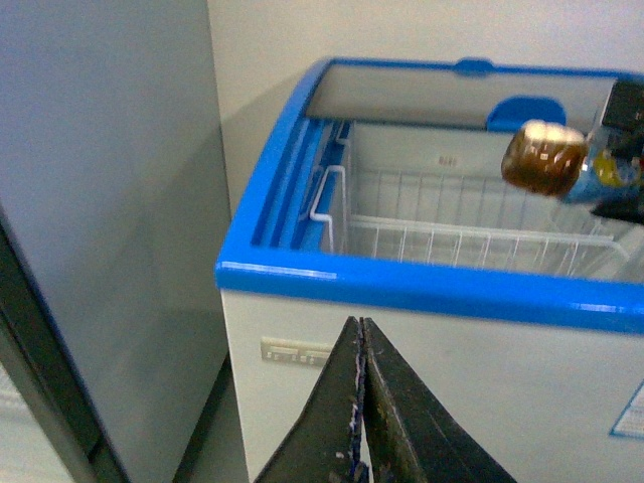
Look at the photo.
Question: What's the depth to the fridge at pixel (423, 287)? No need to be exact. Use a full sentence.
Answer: The camera is separated from the fridge at pixel (423, 287) by 260 millimeters.

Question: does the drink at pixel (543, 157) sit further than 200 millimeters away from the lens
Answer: Yes

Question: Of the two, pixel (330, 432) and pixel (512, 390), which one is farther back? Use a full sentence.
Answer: Out of pixel (330, 432) and pixel (512, 390), the one further from the camera is pixel (512, 390).

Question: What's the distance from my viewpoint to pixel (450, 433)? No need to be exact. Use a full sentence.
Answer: The distance between the lens and pixel (450, 433) is 64 millimeters.

